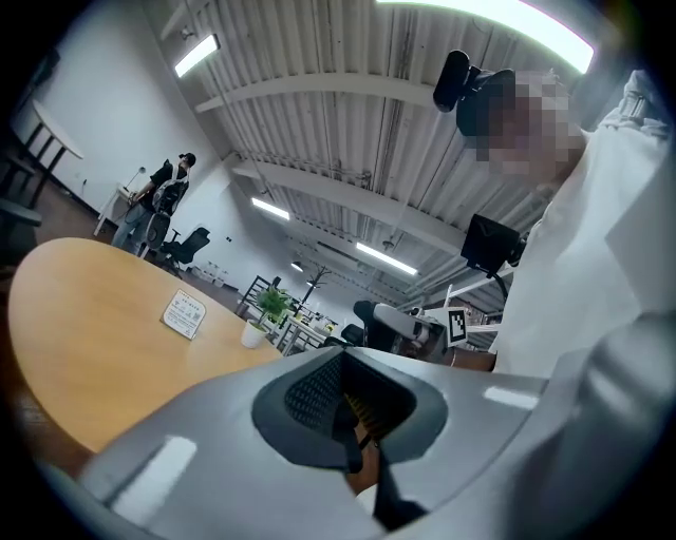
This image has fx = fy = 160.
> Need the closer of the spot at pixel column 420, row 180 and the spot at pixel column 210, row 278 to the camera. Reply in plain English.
I'd say the spot at pixel column 420, row 180.
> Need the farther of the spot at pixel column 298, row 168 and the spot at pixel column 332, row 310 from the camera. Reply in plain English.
It's the spot at pixel column 332, row 310.
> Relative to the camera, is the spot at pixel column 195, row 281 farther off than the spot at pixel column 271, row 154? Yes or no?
yes
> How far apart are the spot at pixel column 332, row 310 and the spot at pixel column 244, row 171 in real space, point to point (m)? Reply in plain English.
Approximately 4.43m.
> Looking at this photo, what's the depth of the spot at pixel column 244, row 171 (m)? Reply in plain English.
I'd say 2.99m.
